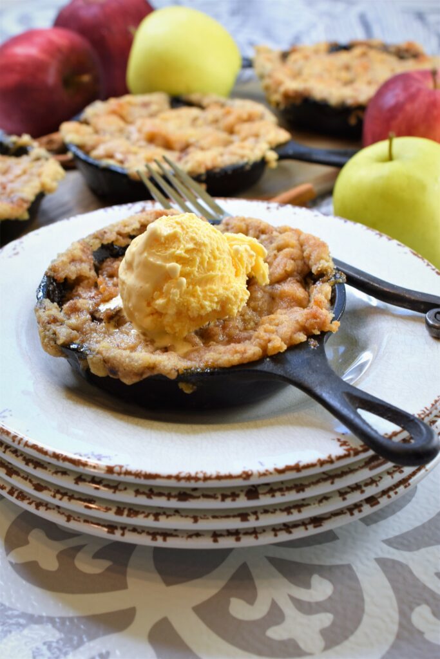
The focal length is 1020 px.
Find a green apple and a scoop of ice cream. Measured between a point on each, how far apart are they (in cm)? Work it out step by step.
Green apple: pixel (182, 54), depth ≈ 69.3 cm
Scoop of ice cream: pixel (186, 276), depth ≈ 42.5 cm
Offset in the image plane ≈ 16.5 cm
Depth offset = 69.3 − 42.5 = 26.8 cm
Total distance = √(offset in the image plane² + depth offset²) = √(16.5² + 26.8²) = 31.5 cm
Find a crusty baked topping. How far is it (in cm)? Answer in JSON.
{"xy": [210, 342], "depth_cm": 42.8}
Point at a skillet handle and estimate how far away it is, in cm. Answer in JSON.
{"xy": [314, 154], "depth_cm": 62.6}
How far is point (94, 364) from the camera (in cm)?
41.1
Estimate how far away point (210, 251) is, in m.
0.430
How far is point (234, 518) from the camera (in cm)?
38.4
